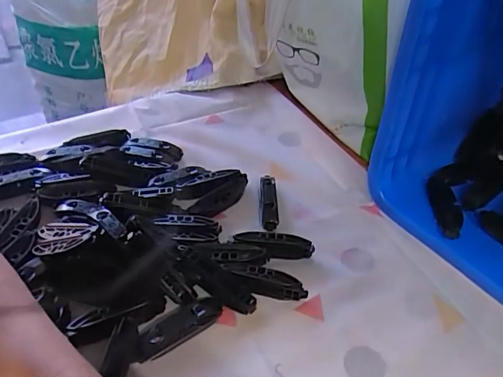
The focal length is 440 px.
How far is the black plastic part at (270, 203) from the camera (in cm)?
46.9
